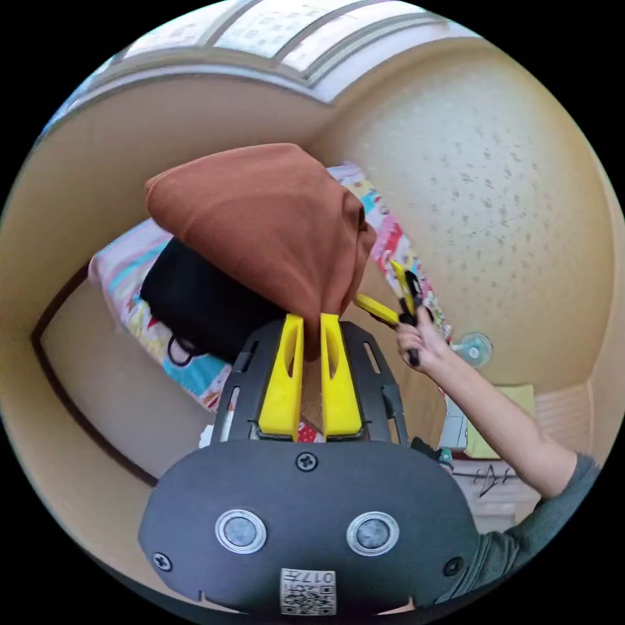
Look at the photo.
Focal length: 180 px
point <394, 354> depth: 90 cm
